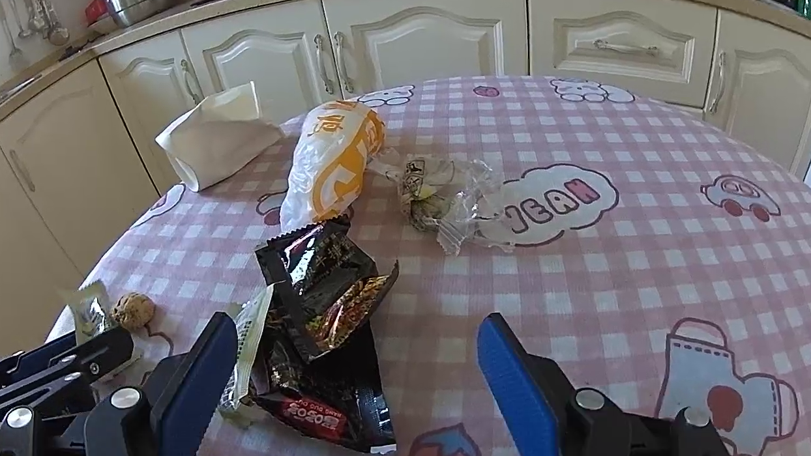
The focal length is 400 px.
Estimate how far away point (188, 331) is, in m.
0.191
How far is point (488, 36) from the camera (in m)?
0.694
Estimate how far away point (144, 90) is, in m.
1.074
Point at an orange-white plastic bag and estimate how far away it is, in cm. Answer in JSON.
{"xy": [333, 163], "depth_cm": 20.0}
